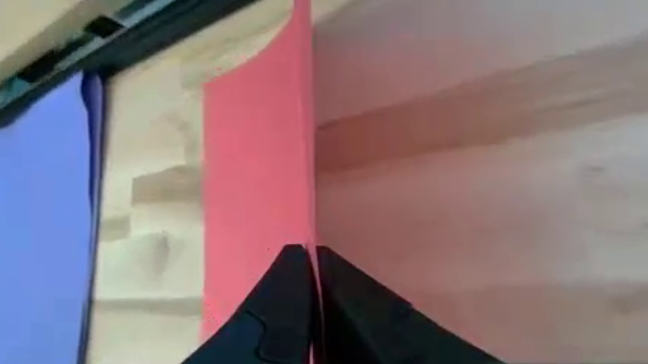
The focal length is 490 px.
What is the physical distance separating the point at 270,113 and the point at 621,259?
18.4cm

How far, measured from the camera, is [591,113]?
197 mm

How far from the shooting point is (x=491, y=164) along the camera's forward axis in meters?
0.213

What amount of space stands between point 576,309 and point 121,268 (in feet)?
0.913

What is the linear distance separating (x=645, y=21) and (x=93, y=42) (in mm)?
393

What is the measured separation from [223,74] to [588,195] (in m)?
0.221

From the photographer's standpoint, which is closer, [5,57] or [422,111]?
[422,111]

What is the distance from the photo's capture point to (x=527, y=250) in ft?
0.649

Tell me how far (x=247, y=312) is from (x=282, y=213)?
192 millimetres

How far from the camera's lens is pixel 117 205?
0.355 m

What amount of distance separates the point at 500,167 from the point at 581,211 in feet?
0.113

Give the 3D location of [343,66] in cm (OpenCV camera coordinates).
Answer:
(1.0, -6.2, 26.7)

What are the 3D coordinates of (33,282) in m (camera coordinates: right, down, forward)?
(-0.246, 0.085, 0.386)

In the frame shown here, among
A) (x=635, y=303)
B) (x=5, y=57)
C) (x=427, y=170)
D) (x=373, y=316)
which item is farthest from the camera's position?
(x=5, y=57)

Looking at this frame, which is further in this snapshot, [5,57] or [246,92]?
[5,57]

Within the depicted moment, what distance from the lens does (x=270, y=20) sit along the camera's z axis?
30.7 cm

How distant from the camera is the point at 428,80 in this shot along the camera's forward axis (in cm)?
23.7

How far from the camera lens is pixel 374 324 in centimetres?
7.0

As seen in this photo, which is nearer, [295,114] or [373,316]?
[373,316]

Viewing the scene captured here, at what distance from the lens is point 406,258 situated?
0.732ft

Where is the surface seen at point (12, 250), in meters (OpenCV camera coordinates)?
(-0.285, 0.063, 0.415)

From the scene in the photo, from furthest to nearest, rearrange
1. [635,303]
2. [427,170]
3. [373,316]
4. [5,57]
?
1. [5,57]
2. [427,170]
3. [635,303]
4. [373,316]

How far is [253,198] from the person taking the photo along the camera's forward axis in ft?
0.910
